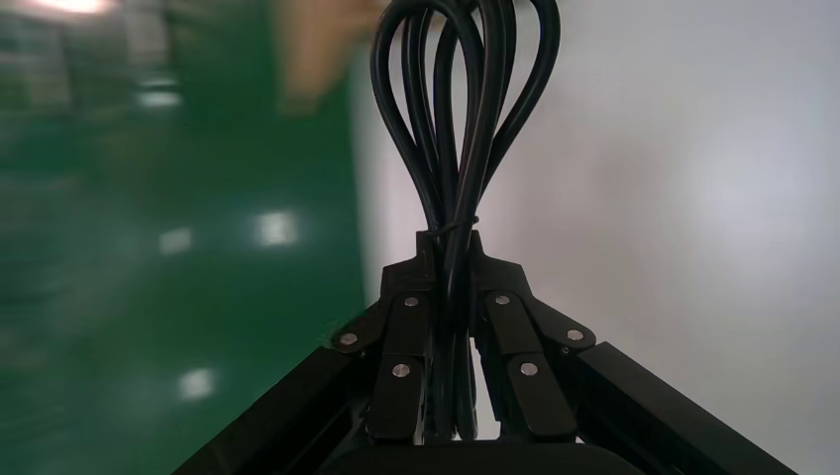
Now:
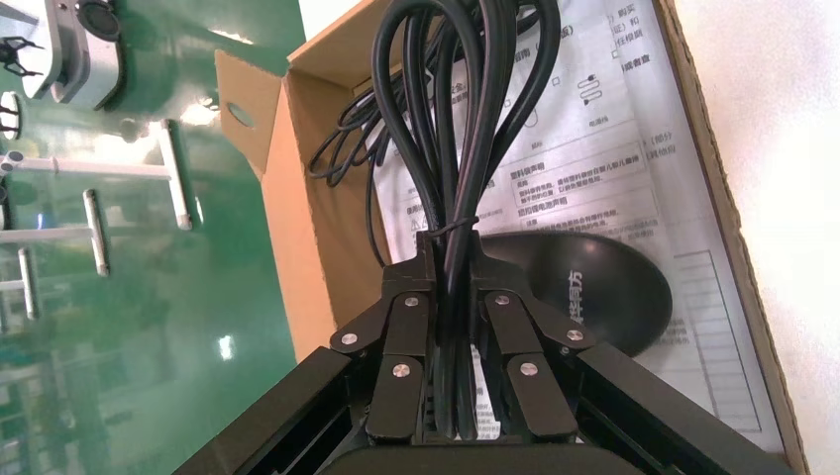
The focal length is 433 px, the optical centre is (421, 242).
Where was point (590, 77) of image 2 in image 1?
out of view
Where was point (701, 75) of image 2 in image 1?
out of view
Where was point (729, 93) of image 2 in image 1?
out of view
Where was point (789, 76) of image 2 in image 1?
out of view
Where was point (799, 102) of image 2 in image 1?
out of view
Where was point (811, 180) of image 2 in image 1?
out of view
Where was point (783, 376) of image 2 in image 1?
out of view
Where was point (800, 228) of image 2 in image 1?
out of view
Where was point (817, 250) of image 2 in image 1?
out of view
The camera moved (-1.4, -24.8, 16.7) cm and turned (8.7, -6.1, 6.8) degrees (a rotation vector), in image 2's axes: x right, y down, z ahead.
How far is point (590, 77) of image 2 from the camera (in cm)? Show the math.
Same point in image 1: out of view, so can't triangulate
Depth by eye ≈ 19.0 cm
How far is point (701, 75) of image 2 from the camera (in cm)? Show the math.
Same point in image 1: out of view, so can't triangulate
Depth by eye ≈ 16.8 cm
